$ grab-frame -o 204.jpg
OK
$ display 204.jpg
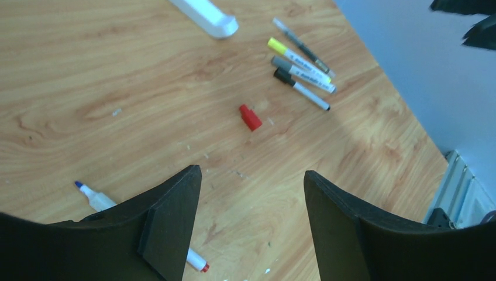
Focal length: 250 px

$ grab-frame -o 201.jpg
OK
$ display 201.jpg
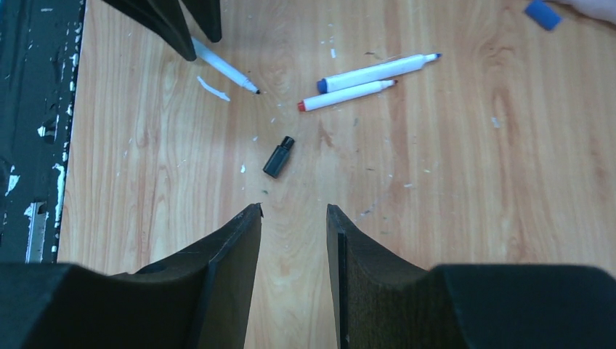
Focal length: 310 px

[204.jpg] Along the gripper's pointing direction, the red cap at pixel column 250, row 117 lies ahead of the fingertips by 13.9cm.
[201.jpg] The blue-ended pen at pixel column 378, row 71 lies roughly 16.4cm from the fingertips.
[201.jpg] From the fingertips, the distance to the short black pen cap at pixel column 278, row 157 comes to 10.1cm.
